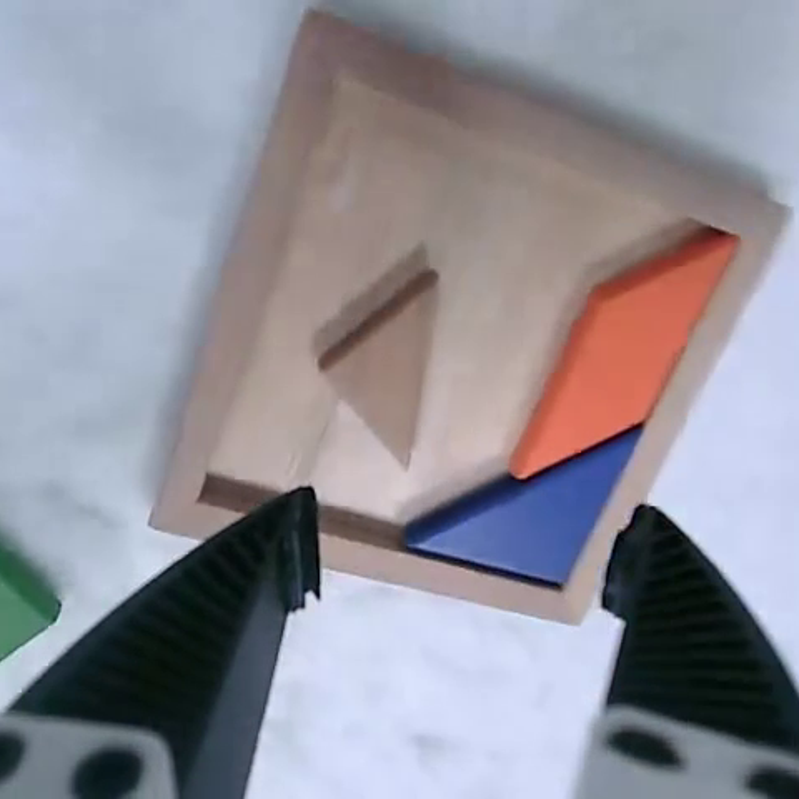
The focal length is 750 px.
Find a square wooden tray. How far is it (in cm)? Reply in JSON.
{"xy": [258, 317], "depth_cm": 17.0}
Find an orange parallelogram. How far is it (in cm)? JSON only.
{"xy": [625, 358], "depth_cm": 18.6}
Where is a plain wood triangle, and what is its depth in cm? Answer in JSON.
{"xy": [383, 350], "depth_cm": 17.9}
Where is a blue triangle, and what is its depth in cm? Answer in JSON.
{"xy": [525, 516], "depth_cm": 19.8}
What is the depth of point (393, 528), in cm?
19.8
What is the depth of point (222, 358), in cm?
17.2
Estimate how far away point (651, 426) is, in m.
0.20
